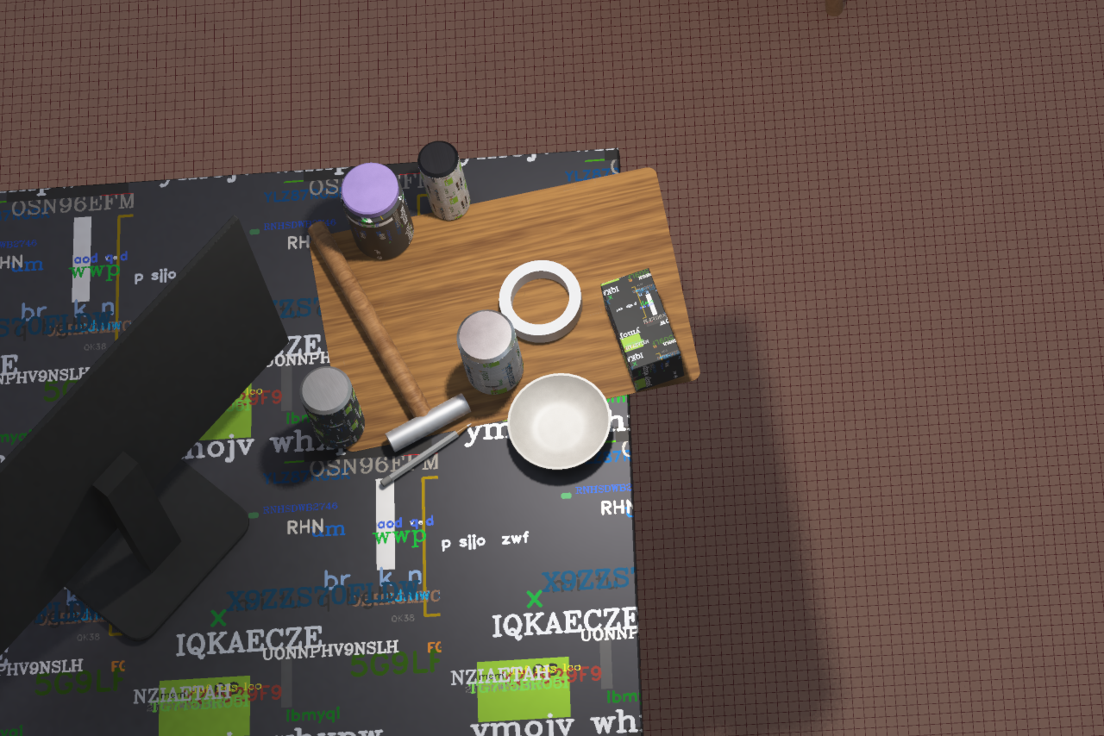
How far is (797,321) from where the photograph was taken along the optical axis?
544.5 cm

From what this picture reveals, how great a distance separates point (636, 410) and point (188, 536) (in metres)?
1.069

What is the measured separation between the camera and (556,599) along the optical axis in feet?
14.636

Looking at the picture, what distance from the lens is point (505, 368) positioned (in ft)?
14.801

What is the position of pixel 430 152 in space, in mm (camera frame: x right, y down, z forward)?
(-155, -276, 4572)

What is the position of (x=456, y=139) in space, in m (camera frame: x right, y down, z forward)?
(-0.150, -0.360, 5.624)

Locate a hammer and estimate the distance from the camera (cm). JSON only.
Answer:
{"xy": [386, 351], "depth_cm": 458.8}

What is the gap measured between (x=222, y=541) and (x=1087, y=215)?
1.617 meters

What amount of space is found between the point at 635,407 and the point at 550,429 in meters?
0.878

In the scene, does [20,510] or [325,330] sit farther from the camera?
[325,330]

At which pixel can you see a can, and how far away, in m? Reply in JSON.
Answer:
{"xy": [443, 180], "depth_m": 4.570}

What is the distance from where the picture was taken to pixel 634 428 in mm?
5401

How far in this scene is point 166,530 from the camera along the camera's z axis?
4472 mm

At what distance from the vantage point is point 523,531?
4.501 m

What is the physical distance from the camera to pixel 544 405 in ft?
14.958

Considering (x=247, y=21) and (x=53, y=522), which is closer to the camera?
(x=53, y=522)

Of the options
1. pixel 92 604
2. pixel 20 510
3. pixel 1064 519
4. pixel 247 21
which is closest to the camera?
pixel 20 510

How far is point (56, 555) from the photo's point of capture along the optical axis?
432.1 centimetres

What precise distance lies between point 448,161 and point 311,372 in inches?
12.95
